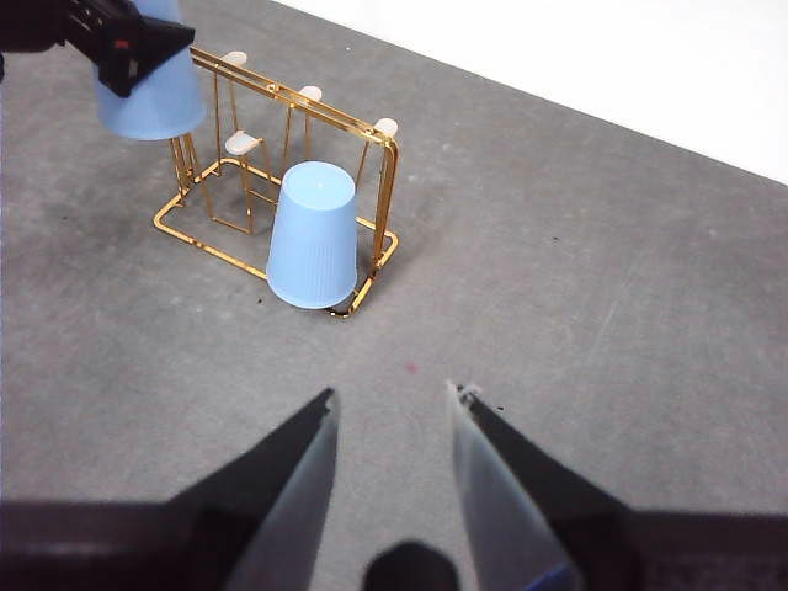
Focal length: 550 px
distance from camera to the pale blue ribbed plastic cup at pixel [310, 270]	46 cm
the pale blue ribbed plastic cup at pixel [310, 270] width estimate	7 cm
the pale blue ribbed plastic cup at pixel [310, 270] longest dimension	13 cm
